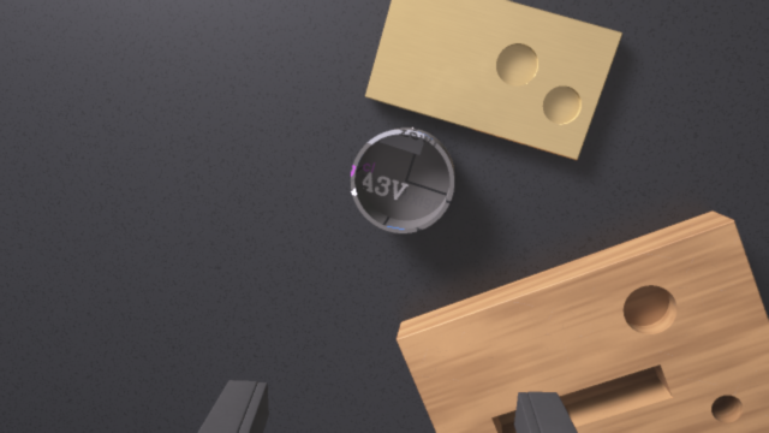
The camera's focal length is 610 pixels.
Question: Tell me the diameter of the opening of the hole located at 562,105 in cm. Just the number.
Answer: 2.1

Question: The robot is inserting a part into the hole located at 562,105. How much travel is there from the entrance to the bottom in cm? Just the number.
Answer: 0.6

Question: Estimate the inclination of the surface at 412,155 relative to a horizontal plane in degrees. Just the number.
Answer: 0

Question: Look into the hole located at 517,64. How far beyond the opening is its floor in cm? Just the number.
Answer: 0.6

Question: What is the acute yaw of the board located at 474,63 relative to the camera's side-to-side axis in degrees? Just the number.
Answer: 16

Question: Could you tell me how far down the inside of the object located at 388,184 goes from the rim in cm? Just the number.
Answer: 2.5

